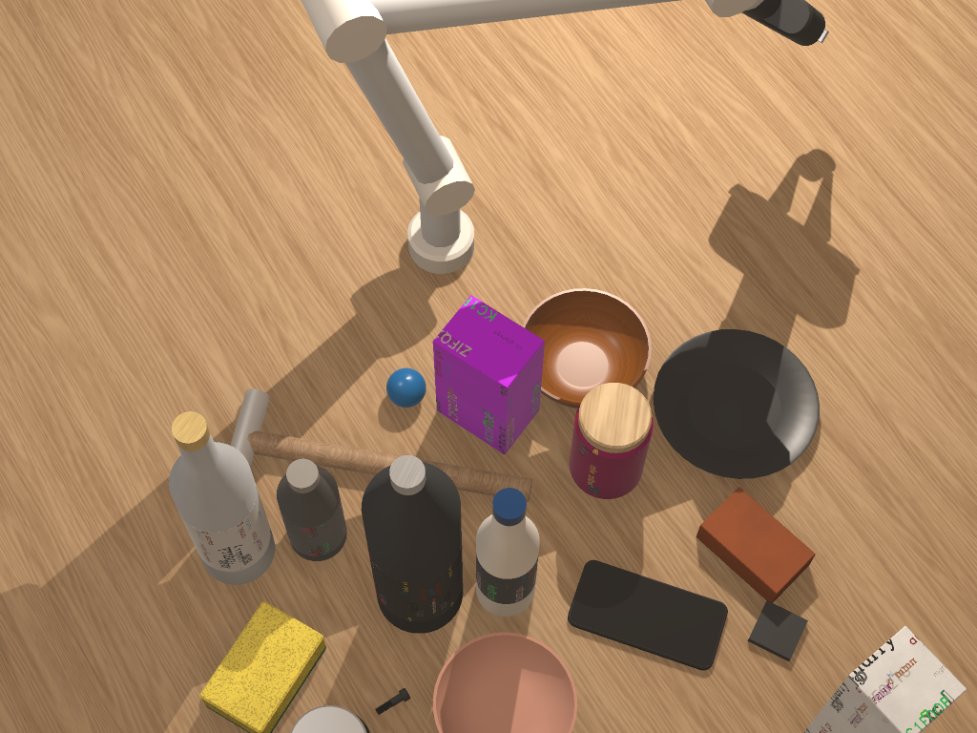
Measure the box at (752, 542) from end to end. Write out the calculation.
Actual size ≈ 10.5 cm
Opposite edges: (716, 509), (794, 580)
Apparent size = √((794 - 716)² + (580 - 509)²) = 105 px
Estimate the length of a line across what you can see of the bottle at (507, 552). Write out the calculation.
Actual size ≈ 5.8 cm
Opposite edges: (476, 552), (538, 552)
Apparent size = 538 - 476 = 62 px
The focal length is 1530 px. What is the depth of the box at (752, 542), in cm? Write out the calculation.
Distance from the camera = focal length × actual size / apparent size = 1530 × 10.5 / 105 = 153.0 cm
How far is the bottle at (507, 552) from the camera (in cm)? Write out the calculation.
Distance from the camera = focal length × actual size / apparent size = 1530 × 5.8 / 62 = 143.1 cm
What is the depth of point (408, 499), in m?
1.296
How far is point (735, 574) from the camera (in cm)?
157.0
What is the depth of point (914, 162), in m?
1.802
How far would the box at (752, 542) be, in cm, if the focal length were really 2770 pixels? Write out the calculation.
Distance from the camera = focal length × actual size / apparent size = 2770 × 10.5 / 105 = 277.0 cm
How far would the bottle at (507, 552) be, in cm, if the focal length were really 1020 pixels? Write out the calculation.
Distance from the camera = focal length × actual size / apparent size = 1020 × 5.8 / 62 = 95.4 cm
